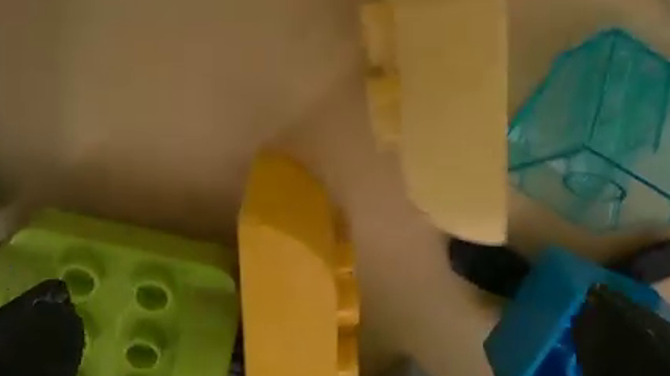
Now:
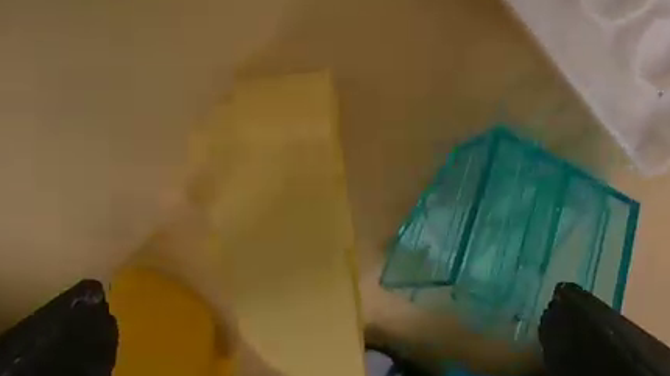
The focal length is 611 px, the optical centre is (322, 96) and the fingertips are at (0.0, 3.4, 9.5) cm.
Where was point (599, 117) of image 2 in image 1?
out of view
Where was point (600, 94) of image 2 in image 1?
out of view
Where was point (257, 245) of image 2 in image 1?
[429, 105]
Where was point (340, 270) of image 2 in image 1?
[498, 128]
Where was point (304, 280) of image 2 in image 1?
[466, 136]
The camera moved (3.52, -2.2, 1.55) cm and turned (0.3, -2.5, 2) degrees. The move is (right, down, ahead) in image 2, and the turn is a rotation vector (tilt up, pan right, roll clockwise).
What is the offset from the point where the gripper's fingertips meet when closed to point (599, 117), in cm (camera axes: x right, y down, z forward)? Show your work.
In image 1: out of view, so can't triangulate
Estimated depth ≈ 10.7 cm
Right of the camera = (x − centre x) × depth ÷ focal length = (599 − 322) × 10.7 ÷ 611 = 4.9 cm
Down from the camera = (y − centre y) × depth ÷ focal length = (117 − 96) × 10.7 ÷ 611 = 0.4 cm
Offset = (right, down, depth) − fingertips = (4.9, 0.4, 10.7) − (0.0, 3.4, 9.5) = (4.9, -3.0, 1.2) cm
Between the fingers? no
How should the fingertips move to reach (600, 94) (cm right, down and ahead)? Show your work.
In image 1: out of view, so can't triangulate
Estimated depth ≈ 10.8 cm
Right of the camera = (x − centre x) × depth ÷ focal length = (600 − 322) × 10.8 ÷ 611 = 4.9 cm
Down from the camera = (y − centre y) × depth ÷ focal length = (94 − 96) × 10.8 ÷ 611 = 0.0 cm
Offset = (right, down, depth) − fingertips = (4.9, 0.0, 10.8) − (0.0, 3.4, 9.5) = (4.9, -3.4, 1.3) cm
Between the fingers? no
